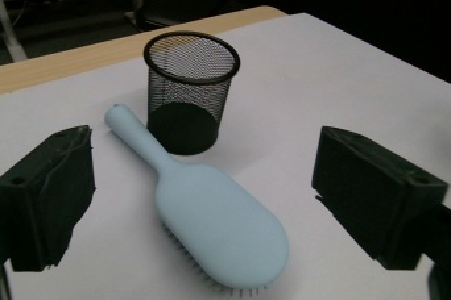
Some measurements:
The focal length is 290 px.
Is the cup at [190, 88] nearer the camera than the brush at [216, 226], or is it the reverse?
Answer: The brush.
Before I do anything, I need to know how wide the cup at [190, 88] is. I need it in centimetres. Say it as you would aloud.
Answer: Eight centimetres.
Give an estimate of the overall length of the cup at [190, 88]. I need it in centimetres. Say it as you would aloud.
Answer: Thirteen centimetres.
